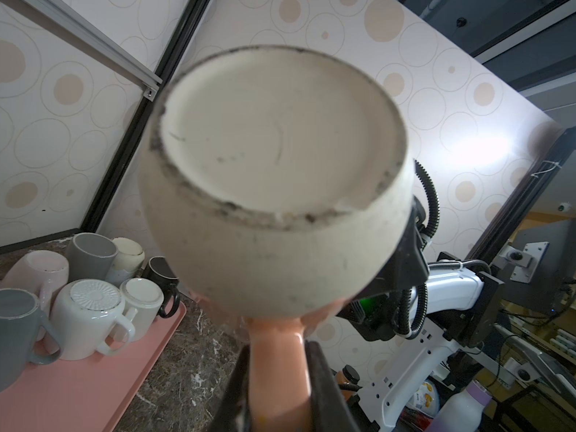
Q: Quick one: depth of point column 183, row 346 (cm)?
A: Approximately 52.3 cm.
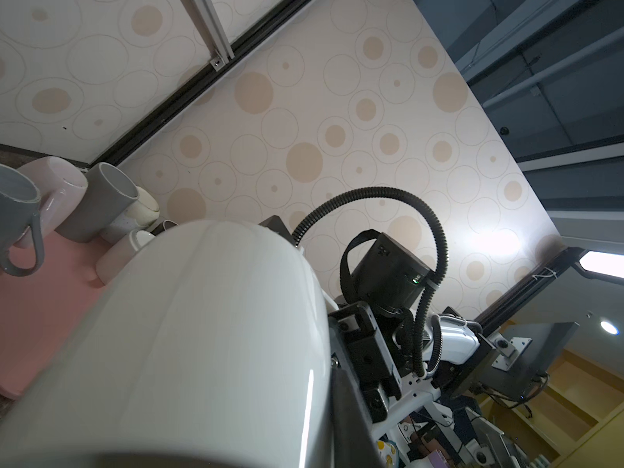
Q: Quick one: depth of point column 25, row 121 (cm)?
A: Approximately 48.3 cm.
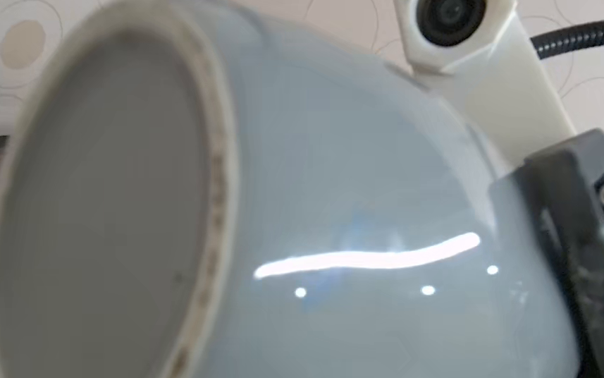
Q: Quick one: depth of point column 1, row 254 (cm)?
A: Approximately 6.7 cm.
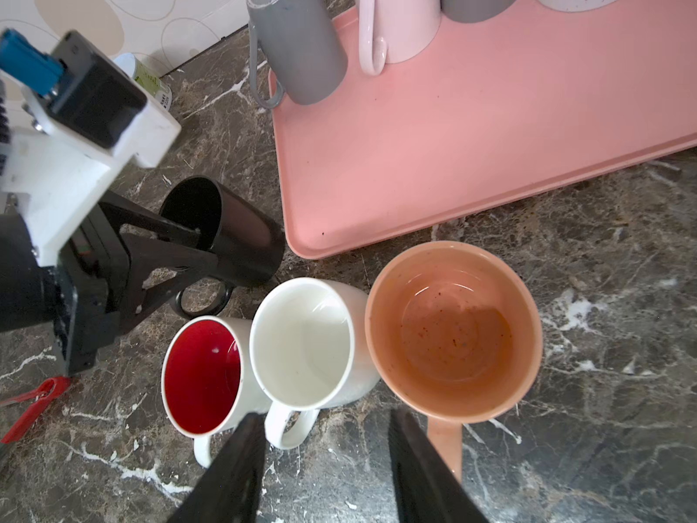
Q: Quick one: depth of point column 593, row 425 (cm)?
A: Approximately 20.9 cm.
